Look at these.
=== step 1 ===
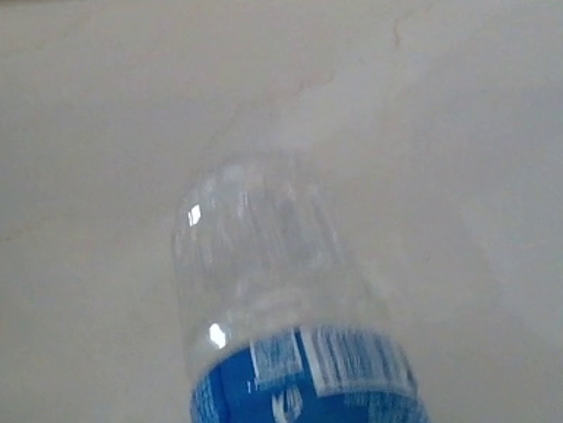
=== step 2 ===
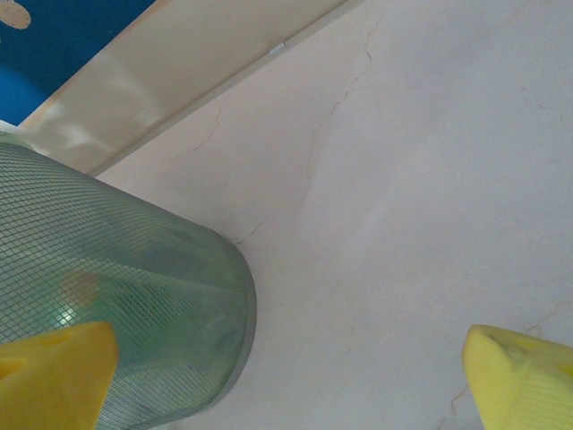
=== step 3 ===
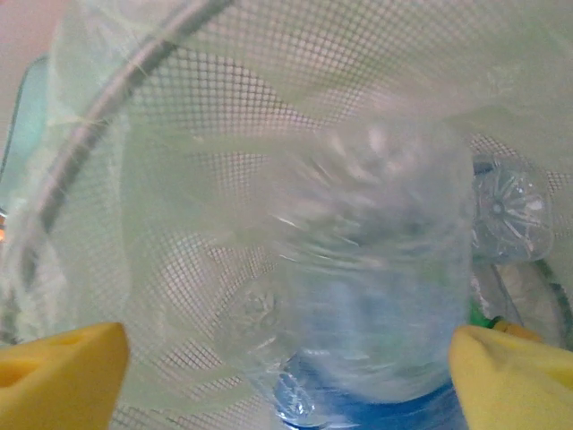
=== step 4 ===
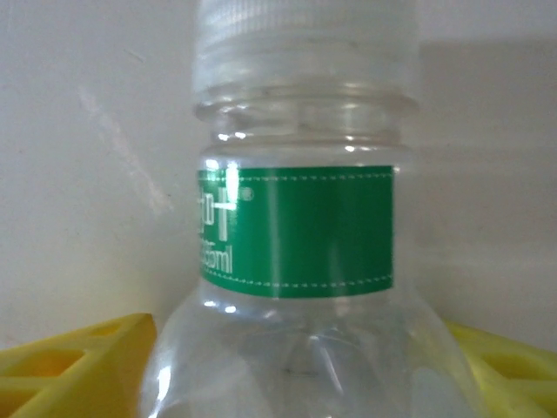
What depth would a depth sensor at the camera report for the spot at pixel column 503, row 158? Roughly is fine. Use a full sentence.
In this image, the depth of the spot at pixel column 503, row 158 is roughly 9cm.
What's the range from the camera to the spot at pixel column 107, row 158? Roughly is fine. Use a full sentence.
The spot at pixel column 107, row 158 appears at a camera distance of 9cm.
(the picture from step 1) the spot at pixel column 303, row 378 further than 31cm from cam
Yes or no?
no
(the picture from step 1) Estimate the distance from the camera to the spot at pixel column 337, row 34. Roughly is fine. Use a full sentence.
The camera is separated from the spot at pixel column 337, row 34 by 35cm.
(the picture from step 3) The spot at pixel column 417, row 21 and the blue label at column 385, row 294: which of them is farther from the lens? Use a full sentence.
From the camera's viewpoint, the farther of the spot at pixel column 417, row 21 and the blue label at column 385, row 294 is the blue label at column 385, row 294.
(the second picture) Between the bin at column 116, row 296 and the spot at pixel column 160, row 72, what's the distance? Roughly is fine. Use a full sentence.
The vector from the bin at column 116, row 296 to the spot at pixel column 160, row 72 has a length of 38cm.
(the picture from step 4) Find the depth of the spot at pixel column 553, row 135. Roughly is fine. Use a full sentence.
The camera sees the spot at pixel column 553, row 135 at a depth of 8cm.
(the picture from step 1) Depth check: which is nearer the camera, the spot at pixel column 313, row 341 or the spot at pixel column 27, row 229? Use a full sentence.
Between the spot at pixel column 313, row 341 and the spot at pixel column 27, row 229, the one closer to the camera is the spot at pixel column 313, row 341.
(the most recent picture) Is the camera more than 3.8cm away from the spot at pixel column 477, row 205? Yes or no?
yes
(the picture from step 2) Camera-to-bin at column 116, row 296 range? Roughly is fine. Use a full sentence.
By my estimate, the bin at column 116, row 296 is 24cm from the camera.
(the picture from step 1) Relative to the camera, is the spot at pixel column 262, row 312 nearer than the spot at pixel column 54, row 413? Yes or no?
yes
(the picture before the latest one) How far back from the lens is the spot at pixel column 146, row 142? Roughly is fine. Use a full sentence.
The depth of the spot at pixel column 146, row 142 is 12cm.
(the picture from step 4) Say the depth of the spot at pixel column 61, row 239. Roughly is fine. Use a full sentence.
The distance between the lens and the spot at pixel column 61, row 239 is 9cm.
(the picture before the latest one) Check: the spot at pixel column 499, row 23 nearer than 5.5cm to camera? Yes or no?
no
